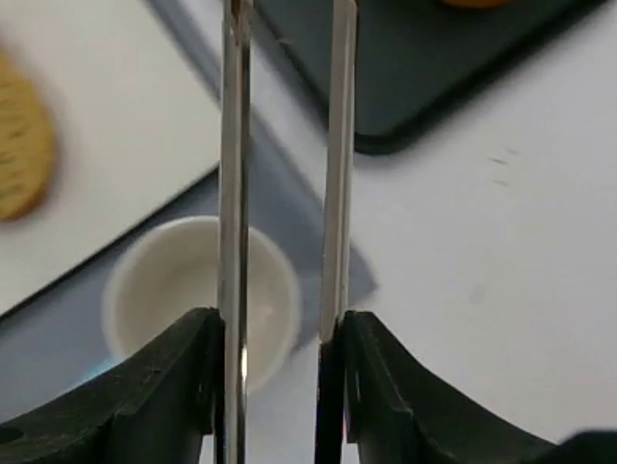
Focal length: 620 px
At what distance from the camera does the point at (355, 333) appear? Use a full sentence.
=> The point at (355, 333) sits 5.1 inches from the camera.
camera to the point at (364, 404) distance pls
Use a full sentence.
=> Relative to the camera, the point at (364, 404) sits at a depth of 4.5 inches.
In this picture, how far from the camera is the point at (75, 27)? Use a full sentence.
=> The photo places the point at (75, 27) at a depth of 13.8 inches.
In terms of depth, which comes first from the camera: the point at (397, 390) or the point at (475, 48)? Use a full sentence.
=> The nearer to the camera, of the point at (397, 390) and the point at (475, 48), is the point at (397, 390).
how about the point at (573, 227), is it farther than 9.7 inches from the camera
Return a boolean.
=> true
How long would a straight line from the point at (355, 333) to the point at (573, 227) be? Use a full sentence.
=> The actual distance between the point at (355, 333) and the point at (573, 227) is close to 12.7 inches.
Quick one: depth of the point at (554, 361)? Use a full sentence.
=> The distance between the lens and the point at (554, 361) is 15.7 inches.
